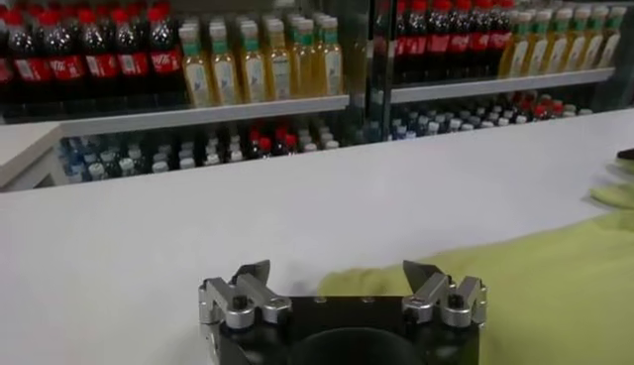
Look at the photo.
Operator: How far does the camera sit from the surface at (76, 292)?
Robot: 241 millimeters
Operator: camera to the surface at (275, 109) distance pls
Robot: 898 millimeters
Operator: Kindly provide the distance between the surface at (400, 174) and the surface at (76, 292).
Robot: 326 millimeters
